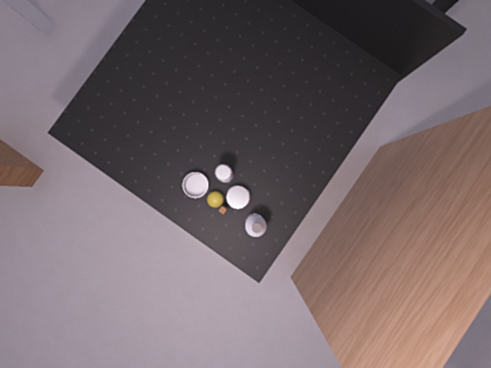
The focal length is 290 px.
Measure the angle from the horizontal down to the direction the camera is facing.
88 degrees.

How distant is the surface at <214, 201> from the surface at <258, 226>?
8 inches.

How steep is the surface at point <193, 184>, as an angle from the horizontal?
1 degree.

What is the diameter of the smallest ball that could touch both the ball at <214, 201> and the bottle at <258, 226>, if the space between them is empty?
4 inches.

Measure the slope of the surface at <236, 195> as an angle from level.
0 degrees.

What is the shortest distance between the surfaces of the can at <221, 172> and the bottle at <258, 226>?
5 inches.

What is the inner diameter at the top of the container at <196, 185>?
3 inches.

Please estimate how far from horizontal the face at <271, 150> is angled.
0 degrees.

